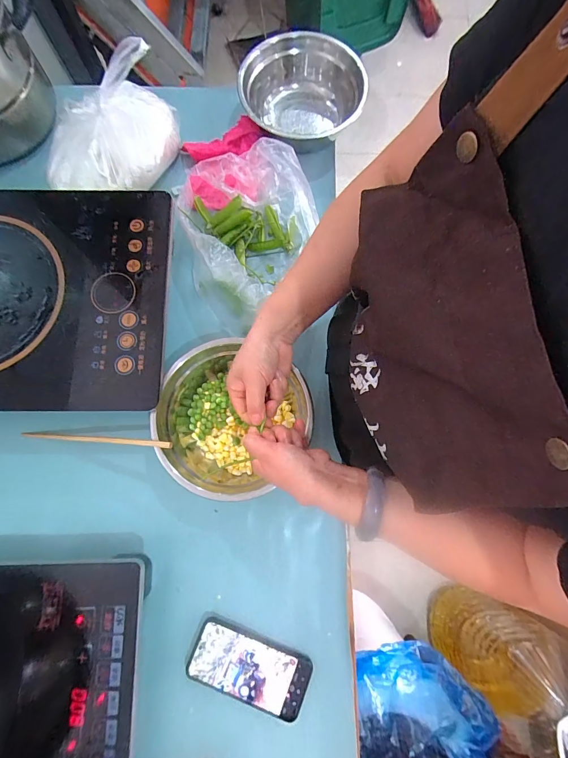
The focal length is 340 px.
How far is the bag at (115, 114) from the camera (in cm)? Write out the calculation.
Edge pixels: (129, 36), (129, 189)
Real span parallel to the image plane ≈ 23.0 cm
Apparent span = 189 - 36 = 153 px
Depth = focal length · real span / apparent span = 340 · 23.0 / 153 = 51.1 cm
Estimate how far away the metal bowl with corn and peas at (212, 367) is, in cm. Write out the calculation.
Edge pixels: (150, 419), (313, 419)
Real span parallel to the image plane ≈ 23.4 cm
Apparent span = 313 - 150 = 163 px
Depth = focal length · real span / apparent span = 340 · 23.4 / 163 = 48.8 cm
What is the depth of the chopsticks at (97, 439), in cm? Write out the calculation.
Edge pixels: (23, 434), (171, 445)
Real span parallel to the image plane ≈ 20.5 cm
Apparent span = √((171 - 23)² + (445 - 434)²) = 148 px
Depth = focal length · real span / apparent span = 340 · 20.5 / 148 = 47.1 cm
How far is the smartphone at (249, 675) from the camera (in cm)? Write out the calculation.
Edge pixels: (193, 644), (305, 694)
Real span parallel to the image plane ≈ 16.1 cm
Apparent span = √((305 - 193)² + (694 - 644)²) = 123 px
Depth = focal length · real span / apparent span = 340 · 16.1 / 123 = 44.5 cm
